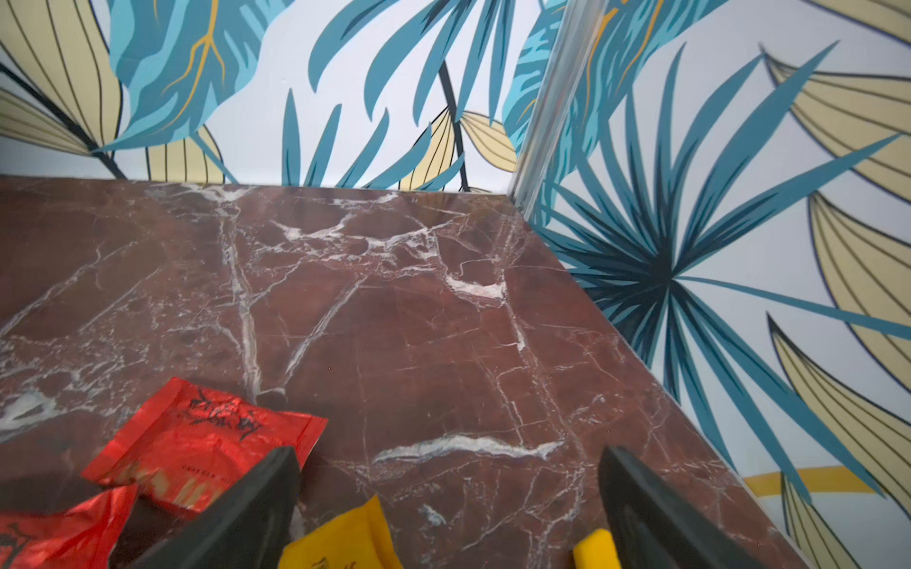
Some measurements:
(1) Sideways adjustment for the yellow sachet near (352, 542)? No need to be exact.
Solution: 0.04 m to the left
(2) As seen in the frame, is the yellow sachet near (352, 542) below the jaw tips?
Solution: yes
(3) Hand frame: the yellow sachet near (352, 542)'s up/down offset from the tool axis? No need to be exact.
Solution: 0.08 m down
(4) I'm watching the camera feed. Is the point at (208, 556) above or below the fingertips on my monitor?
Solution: below
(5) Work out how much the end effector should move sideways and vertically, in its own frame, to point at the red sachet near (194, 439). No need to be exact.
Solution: 0.13 m to the left; 0.05 m down
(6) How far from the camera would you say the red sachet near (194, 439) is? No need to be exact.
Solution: about 0.16 m
